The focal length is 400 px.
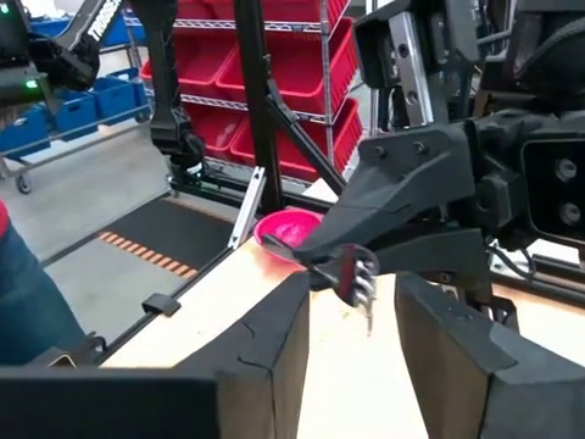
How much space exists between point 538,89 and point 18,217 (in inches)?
124.20

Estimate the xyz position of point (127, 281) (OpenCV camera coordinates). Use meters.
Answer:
(-0.821, 0.308, 2.016)

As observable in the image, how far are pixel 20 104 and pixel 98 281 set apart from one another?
1.672 m

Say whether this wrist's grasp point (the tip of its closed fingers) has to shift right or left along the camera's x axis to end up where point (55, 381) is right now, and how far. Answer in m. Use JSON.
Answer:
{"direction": "left", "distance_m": 0.037}

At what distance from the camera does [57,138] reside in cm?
322.6

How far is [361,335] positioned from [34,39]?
590 millimetres

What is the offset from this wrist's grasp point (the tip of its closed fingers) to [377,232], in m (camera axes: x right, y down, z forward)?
(0.017, -0.014, 0.046)

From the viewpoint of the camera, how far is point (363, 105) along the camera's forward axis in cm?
210.0

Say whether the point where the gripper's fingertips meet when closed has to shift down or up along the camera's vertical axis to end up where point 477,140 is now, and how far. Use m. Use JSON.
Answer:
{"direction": "up", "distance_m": 0.053}

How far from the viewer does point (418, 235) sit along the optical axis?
16.5cm

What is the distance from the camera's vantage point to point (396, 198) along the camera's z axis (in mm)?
156

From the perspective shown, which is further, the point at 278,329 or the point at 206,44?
the point at 206,44

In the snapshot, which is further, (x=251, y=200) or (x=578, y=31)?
(x=251, y=200)

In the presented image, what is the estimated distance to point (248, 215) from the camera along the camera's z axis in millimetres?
714

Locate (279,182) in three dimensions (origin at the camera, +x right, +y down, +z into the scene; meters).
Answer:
(-0.022, -0.069, 0.738)

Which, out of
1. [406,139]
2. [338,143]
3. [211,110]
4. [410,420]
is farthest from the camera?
[211,110]

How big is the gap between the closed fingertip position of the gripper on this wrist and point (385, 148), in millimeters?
87

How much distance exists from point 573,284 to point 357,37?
53.9 centimetres

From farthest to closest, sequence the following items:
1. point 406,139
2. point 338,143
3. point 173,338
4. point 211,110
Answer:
point 211,110
point 338,143
point 173,338
point 406,139

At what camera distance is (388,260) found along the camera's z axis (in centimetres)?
15.9

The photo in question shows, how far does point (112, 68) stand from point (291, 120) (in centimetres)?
388.5

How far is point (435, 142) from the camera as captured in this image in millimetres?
156

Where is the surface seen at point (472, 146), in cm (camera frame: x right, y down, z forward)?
(7.8, -3.1, 16.7)

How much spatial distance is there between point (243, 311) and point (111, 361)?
0.179 meters

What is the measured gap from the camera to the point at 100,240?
236.3 centimetres

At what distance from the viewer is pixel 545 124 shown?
160mm

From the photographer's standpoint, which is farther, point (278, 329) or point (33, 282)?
point (33, 282)
